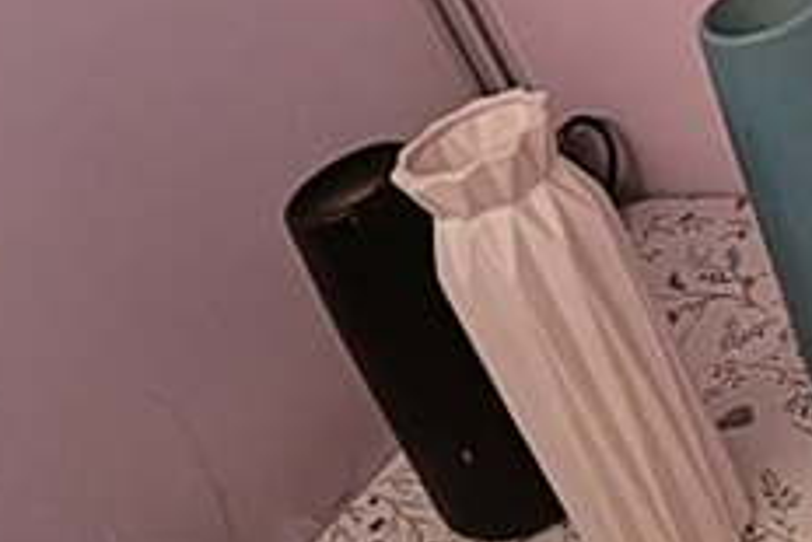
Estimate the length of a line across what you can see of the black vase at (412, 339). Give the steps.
Actual size: about 21.8 cm
Edge pixels: (333, 165), (502, 538)
Size in the image = sqrt((502 - 333)^2 + (538 - 165)^2) = 409 px
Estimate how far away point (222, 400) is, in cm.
77.9
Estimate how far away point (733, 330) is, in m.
0.675
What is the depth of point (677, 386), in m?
0.495
